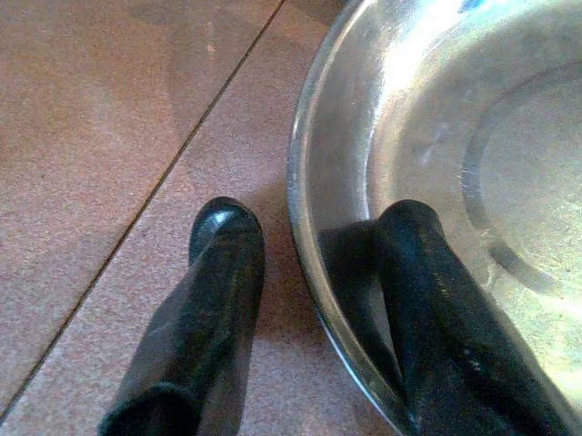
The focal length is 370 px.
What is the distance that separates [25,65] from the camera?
152mm

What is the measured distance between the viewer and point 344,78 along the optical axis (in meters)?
0.112

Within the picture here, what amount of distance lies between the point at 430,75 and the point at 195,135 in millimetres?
88

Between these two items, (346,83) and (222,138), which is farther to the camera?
(222,138)

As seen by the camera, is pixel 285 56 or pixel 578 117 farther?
pixel 285 56

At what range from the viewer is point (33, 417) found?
86mm

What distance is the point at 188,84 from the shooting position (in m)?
0.155

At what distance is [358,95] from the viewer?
11.8 centimetres

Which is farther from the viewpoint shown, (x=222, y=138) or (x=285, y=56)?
(x=285, y=56)

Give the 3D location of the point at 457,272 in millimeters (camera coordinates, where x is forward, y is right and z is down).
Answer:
(68, 31, 10)

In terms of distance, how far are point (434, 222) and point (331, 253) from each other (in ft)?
0.089

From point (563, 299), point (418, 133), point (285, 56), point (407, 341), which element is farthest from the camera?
point (285, 56)

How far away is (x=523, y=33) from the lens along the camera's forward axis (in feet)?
0.406

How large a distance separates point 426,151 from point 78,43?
15.8 centimetres

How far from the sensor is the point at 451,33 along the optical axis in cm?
12.5

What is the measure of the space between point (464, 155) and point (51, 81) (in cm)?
16.1

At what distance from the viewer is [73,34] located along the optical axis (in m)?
0.167

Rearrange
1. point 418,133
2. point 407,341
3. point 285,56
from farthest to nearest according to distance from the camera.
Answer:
1. point 285,56
2. point 418,133
3. point 407,341

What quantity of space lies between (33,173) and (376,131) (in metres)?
0.117

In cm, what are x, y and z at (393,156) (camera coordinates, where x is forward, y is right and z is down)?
(12.1, 3.3, -2.0)

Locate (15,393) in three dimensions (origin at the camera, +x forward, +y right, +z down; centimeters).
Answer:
(8.8, -6.7, 4.2)

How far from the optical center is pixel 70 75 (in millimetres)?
151

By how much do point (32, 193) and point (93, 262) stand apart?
35 mm
